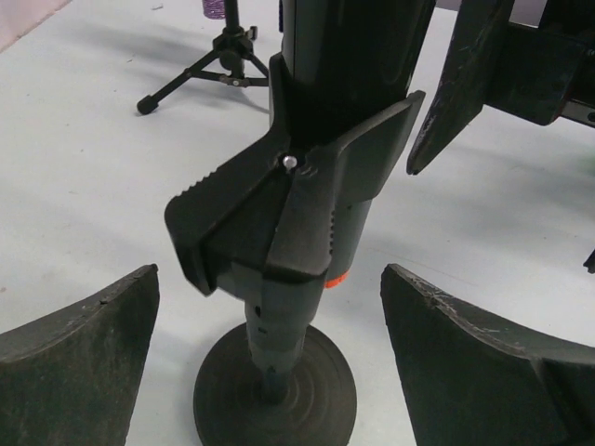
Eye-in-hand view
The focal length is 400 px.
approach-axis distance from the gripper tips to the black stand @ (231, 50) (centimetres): 32
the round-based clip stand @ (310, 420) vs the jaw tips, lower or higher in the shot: lower
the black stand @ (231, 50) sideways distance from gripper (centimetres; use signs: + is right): -4
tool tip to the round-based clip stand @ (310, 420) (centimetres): 15
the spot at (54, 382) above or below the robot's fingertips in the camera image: below
